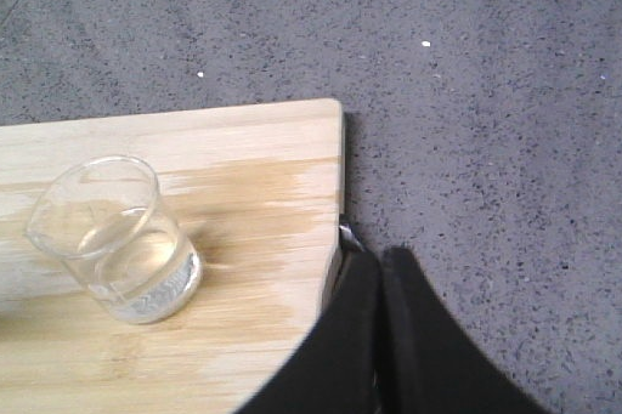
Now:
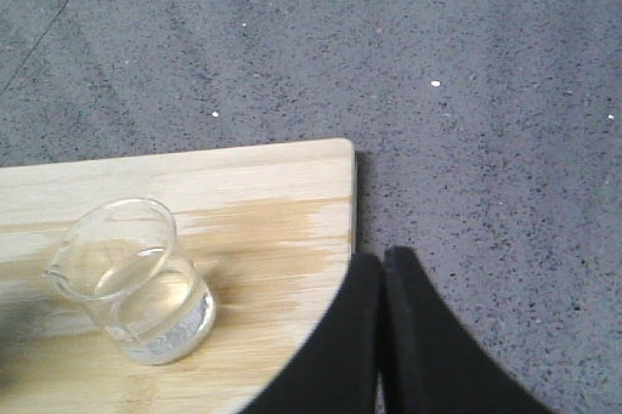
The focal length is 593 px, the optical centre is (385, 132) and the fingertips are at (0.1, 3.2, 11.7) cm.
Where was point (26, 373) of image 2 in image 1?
[9, 332]
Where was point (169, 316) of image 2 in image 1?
[154, 275]
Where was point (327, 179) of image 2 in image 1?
[315, 139]
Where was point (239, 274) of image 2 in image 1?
[226, 234]
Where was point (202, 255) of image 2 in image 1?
[187, 215]
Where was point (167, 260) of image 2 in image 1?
[150, 219]
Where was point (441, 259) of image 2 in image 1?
[430, 219]
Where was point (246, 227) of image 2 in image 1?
[232, 187]
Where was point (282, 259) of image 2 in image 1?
[269, 219]
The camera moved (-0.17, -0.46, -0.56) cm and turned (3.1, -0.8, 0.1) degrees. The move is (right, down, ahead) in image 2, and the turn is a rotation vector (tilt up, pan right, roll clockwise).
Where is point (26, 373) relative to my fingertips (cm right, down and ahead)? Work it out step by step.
Same point in image 1: (9, 332)
Lens distortion: small
Corrected for the turn = (9, 332) rotated by (-3.1, 0.8, -0.1) degrees = (14, 367)
Parallax in x = 14 - 26 = -12 px
Pixels from centre = 14 - 385 = -371 px
Depth = (focal length * move right - pixels from centre * move ahead) / parallax = (593 * (-0.17) - (-371) * (-0.56)) / (-12) = (-100.81 - 207.76) / (-12) = -308.57 / (-12) = 25.7 cm
Right of the camera = (x - centre x) * depth / focal length = (26 - 385) * 25.7 / 593 = -15.6 cm
Down from the camera = (y - centre y) * depth / focal length = (373 - 132) * 25.7 / 593 = 10.4 cm
From the fingertips = (right, down, depth) - fingertips = (-15.6, 10.4, 25.7) - (0.1, 3.2, 11.7) = (-15.7, 7.2, 14.0) cm
Would the fingertips close on that exact spot? no
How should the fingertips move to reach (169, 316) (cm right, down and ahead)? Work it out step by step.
Same point in image 1: (154, 275)
Lens distortion: small
Corrected for the turn = (154, 275) rotated by (-3.1, 0.8, -0.1) degrees = (160, 309)
Parallax in x = 160 - 169 = -9 px, too small to triangulate
Depth by eye ~ 24.8 cm
Right of the camera = (x - centre x) * depth / focal length = (169 - 385) * 24.8 / 593 = -9.0 cm
Down from the camera = (y - centre y) * depth / focal length = (316 - 132) * 24.8 / 593 = 7.7 cm
From the fingertips = (right, down, depth) - fingertips = (-9.0, 7.7, 24.8) - (0.1, 3.2, 11.7) = (-9.1, 4.5, 13.1) cm
Would the fingertips close on that exact spot? no
